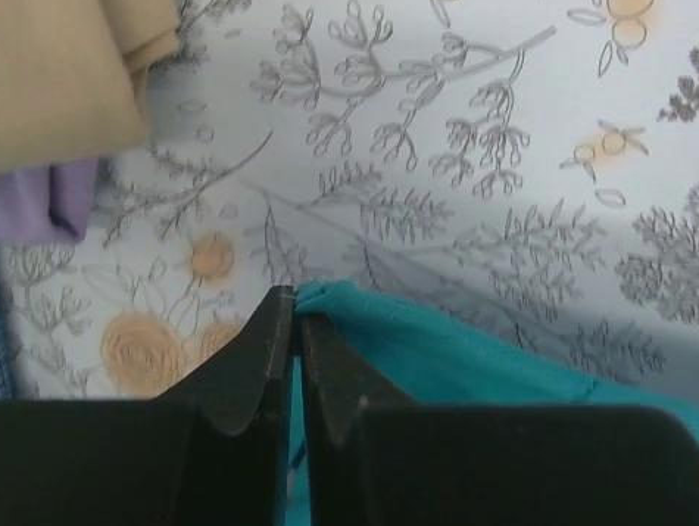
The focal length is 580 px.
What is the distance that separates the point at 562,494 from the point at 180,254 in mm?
210

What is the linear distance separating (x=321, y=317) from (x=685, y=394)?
0.475 feet

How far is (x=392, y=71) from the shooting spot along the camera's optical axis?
0.195 metres

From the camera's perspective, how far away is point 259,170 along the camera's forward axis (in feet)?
0.695

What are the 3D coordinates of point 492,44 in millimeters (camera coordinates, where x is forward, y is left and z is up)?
(188, -46, 71)

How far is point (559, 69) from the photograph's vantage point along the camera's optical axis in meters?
0.186

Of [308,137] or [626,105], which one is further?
[308,137]

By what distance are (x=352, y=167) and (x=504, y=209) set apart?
0.054 m

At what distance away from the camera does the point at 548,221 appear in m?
0.198

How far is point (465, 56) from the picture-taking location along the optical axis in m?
0.190

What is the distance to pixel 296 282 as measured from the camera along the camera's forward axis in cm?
21.9

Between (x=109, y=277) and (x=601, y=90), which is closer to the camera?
(x=601, y=90)

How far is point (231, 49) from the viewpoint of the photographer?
8.01 inches

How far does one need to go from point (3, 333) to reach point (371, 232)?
0.577 ft

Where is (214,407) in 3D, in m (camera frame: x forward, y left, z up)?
(0.076, 0.018, -0.019)

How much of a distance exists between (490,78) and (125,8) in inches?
4.61

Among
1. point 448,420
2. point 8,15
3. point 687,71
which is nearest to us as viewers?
point 448,420

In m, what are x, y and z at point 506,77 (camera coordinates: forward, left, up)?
(0.190, -0.051, 0.060)

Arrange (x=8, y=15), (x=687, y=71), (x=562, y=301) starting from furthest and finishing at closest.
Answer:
(x=562, y=301) → (x=687, y=71) → (x=8, y=15)

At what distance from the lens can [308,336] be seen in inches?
4.31

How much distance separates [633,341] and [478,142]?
0.084 meters

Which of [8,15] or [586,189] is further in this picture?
[586,189]

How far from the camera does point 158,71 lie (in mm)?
210
